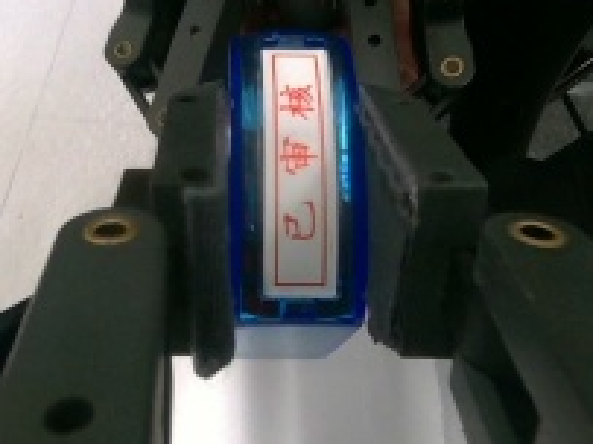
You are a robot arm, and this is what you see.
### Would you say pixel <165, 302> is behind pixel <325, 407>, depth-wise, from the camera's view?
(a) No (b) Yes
a

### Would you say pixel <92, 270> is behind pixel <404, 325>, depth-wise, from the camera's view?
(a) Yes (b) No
b

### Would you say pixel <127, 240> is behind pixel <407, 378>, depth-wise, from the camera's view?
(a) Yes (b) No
b

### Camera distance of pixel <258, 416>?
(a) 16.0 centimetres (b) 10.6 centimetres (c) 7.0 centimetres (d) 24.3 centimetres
d

